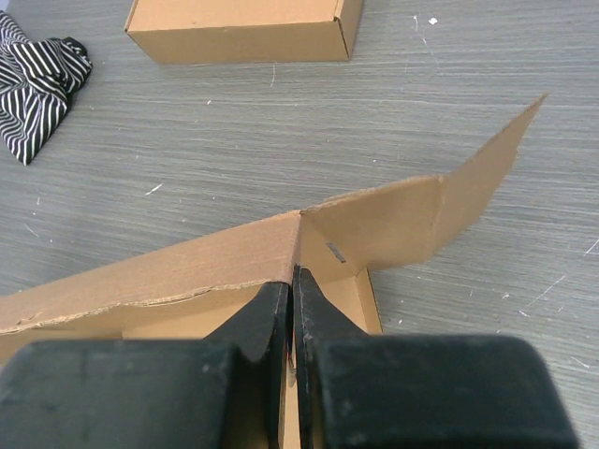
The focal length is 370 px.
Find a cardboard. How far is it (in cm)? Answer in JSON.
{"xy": [182, 32], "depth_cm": 40.5}
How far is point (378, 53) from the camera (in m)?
0.39
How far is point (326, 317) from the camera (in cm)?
9.2
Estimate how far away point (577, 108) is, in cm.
31.4
